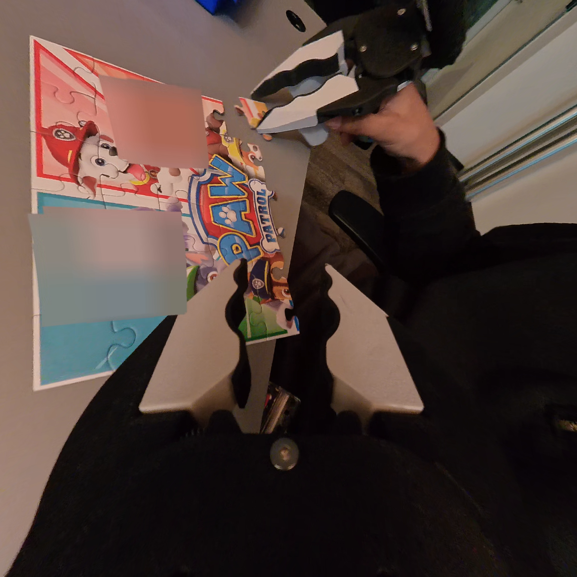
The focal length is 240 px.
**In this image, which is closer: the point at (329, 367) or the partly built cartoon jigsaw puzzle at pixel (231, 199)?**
The point at (329, 367), it seems.

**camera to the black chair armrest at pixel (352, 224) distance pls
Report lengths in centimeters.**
It's roughly 39.3 centimeters from the lens.

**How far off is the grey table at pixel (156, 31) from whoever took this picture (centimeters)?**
22.1 centimeters from the camera.

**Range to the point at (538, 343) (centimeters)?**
20.0 centimeters from the camera.

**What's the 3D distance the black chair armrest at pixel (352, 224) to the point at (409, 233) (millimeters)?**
Estimated: 85 millimeters.

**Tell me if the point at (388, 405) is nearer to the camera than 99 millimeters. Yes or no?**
Yes.

